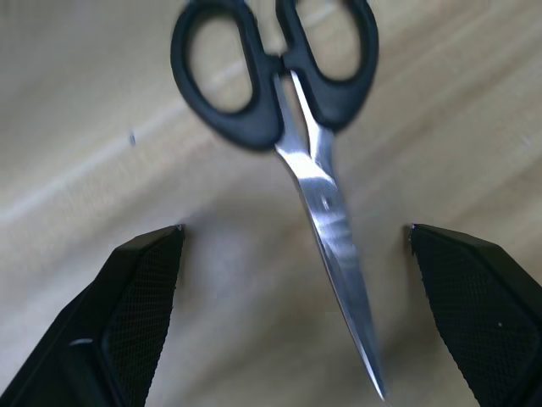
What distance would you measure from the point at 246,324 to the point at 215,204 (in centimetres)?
4.0

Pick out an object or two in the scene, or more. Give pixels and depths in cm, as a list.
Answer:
- scissors [327,204]: 10.9 cm

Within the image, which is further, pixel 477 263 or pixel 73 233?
pixel 73 233

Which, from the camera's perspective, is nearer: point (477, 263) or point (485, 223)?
point (477, 263)

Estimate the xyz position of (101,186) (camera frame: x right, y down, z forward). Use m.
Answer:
(-0.056, -0.006, 0.110)

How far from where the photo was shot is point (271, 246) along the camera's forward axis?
0.109 metres

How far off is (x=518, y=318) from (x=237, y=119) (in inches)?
3.46

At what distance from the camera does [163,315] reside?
0.084 metres

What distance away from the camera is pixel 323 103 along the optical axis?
4.27 inches

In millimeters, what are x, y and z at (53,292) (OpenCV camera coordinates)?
(-71, 29, 107)

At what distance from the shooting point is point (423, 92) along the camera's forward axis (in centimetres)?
11.4

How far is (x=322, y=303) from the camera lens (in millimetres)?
109

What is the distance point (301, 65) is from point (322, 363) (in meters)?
0.097

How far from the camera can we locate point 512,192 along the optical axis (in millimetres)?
114

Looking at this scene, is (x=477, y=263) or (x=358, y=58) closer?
(x=477, y=263)

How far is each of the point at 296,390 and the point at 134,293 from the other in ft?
0.225

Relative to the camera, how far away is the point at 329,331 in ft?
0.355

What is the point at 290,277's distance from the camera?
10.9cm
